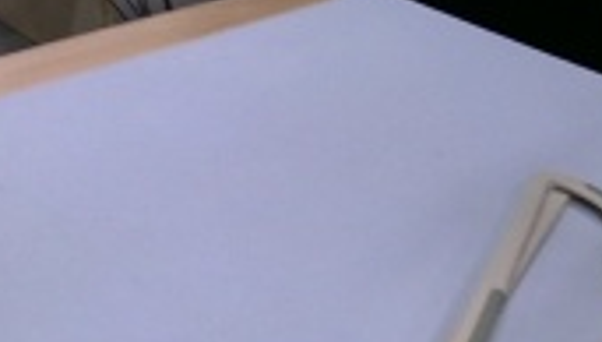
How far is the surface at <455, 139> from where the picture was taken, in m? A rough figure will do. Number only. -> 0.51
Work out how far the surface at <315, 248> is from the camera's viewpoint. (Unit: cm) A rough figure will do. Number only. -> 39
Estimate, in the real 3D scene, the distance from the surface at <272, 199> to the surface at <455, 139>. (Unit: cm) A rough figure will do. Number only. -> 15
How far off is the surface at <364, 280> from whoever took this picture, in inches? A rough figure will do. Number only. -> 15
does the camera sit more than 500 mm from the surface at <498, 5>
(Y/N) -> Y
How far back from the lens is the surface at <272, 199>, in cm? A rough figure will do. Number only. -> 43
